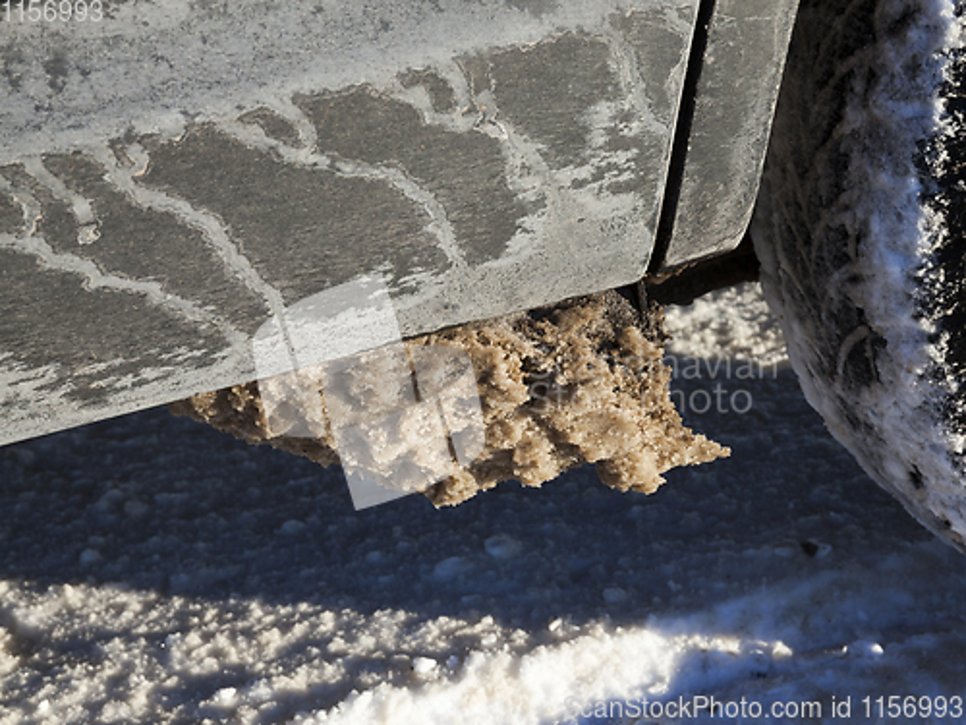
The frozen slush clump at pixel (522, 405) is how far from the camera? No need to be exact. Depth: 95 centimetres.
